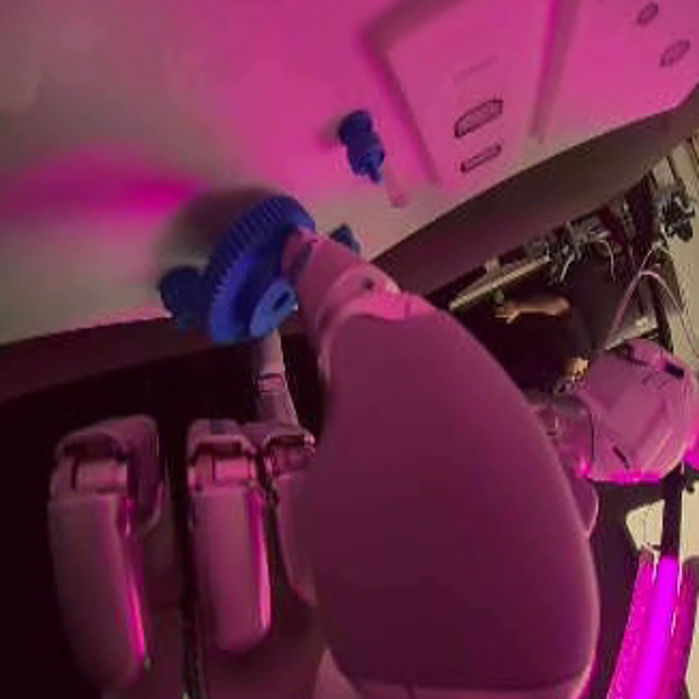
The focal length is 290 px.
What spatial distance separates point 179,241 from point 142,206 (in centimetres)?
2.8

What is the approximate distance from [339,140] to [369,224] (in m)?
0.085

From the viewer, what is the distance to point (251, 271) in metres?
0.110

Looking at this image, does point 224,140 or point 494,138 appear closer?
point 224,140

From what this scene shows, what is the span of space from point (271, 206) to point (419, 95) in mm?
65

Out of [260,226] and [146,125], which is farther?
[260,226]

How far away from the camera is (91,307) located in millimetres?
108

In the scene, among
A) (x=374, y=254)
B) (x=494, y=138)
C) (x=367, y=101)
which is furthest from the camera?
(x=374, y=254)

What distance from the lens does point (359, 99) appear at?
0.290ft

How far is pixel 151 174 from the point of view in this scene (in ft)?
0.243

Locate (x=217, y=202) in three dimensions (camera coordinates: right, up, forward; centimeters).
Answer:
(-5.2, 4.8, 10.4)

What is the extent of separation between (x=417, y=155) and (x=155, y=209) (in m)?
0.117

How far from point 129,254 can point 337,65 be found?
0.097 m

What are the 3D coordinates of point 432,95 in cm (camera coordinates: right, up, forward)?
(2.9, 7.3, 8.8)

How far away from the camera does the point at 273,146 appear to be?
0.306ft

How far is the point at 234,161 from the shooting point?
90 mm

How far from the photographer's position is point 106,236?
0.082m

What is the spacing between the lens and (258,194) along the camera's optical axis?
0.112 m

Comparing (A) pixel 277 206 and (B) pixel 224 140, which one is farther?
(A) pixel 277 206

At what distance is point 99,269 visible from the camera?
0.304 ft

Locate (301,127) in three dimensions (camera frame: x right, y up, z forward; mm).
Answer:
(-16, 62, 91)

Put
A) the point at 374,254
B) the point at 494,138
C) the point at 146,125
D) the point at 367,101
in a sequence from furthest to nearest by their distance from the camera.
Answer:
the point at 374,254
the point at 494,138
the point at 367,101
the point at 146,125

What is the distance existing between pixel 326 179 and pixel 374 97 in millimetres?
41
